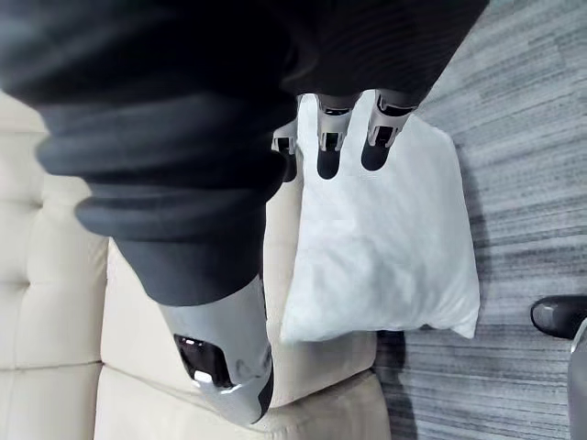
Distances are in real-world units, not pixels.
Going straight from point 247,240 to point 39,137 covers 110.6 cm.
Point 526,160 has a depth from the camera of 52.7 cm.
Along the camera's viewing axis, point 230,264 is 6.5 cm out.
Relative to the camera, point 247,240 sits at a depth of 6.6 cm.
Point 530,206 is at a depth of 51.1 cm.
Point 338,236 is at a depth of 39.7 cm.
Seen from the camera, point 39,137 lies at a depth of 83.6 cm.
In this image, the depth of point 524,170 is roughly 52.6 cm.
